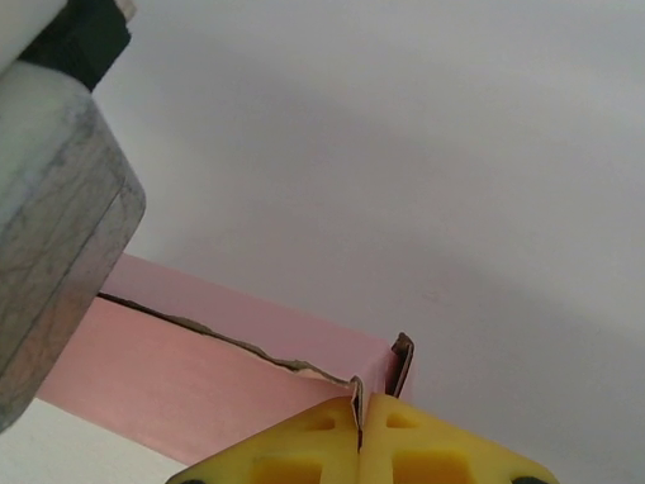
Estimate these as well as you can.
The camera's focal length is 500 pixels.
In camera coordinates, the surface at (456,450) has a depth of 71 mm.
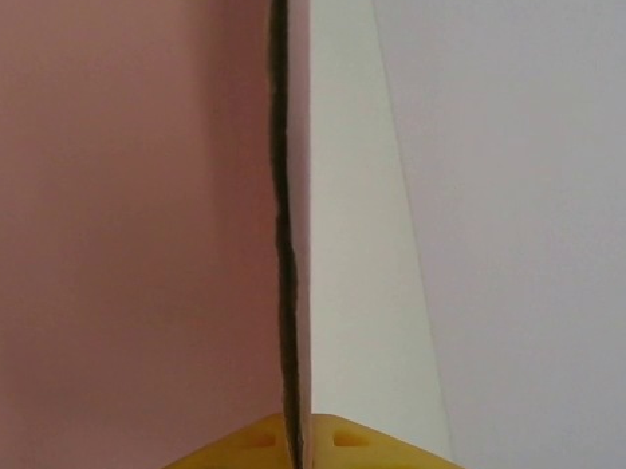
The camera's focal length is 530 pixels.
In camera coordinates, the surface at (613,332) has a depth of 440 mm.
